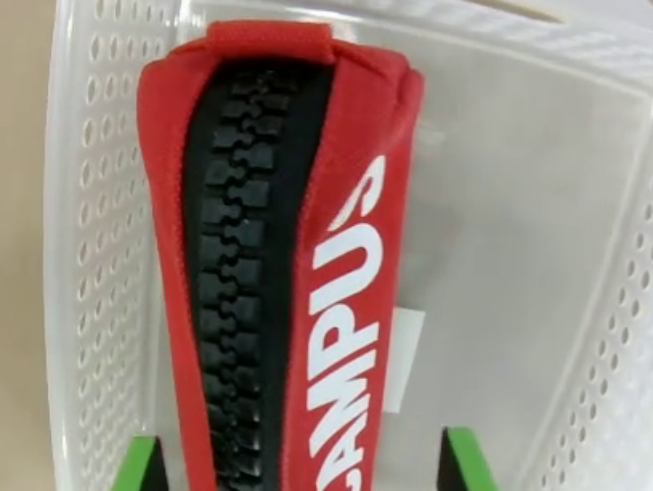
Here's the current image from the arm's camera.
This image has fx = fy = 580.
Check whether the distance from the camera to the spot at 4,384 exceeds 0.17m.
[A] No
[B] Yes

[B]

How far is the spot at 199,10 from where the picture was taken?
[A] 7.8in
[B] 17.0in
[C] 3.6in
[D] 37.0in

[A]

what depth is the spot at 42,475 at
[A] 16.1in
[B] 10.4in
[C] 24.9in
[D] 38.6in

[B]

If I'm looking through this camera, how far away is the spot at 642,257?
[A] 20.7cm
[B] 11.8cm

[A]

